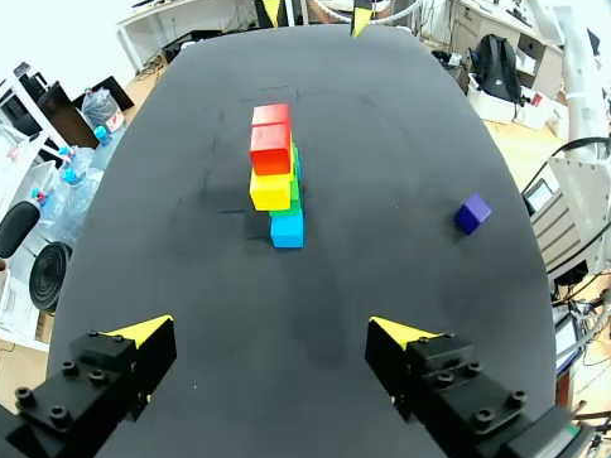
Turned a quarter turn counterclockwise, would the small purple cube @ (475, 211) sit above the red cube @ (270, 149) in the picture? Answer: yes
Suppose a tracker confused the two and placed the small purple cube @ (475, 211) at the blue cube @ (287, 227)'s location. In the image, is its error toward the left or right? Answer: left
